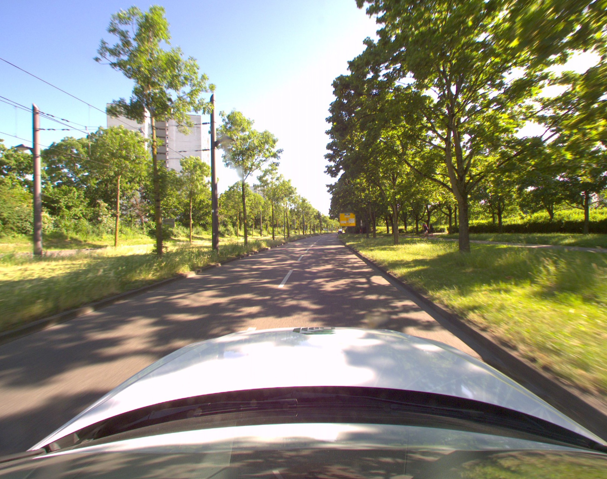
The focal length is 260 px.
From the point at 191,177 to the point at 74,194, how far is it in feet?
47.6

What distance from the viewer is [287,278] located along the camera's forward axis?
27.1 ft

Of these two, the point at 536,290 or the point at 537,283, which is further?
the point at 537,283

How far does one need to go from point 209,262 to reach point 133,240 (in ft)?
101

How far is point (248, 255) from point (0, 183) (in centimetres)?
3292

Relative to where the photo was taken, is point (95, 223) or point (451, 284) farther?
point (95, 223)

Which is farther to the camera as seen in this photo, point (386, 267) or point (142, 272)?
point (386, 267)

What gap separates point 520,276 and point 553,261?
4.12 ft

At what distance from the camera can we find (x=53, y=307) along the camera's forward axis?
4733 millimetres

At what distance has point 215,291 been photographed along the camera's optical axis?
6711 millimetres

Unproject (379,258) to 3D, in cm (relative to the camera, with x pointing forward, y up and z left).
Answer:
(1133, -81, -335)

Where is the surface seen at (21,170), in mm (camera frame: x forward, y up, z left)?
(32103, 8295, 34166)

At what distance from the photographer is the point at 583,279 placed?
505 cm

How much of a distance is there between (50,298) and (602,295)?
9628mm

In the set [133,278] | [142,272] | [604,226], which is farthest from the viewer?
[604,226]

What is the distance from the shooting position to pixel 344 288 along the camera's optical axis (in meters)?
6.87

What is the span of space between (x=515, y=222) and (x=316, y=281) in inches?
1471

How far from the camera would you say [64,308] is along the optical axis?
4.87 m

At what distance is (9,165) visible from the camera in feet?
98.4

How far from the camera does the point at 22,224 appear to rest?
24.3 meters

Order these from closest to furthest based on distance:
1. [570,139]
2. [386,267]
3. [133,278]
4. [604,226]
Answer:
[570,139], [133,278], [386,267], [604,226]

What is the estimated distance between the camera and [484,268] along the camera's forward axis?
789cm

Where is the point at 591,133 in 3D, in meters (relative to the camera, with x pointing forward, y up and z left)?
(5.22, 2.21, -6.09)
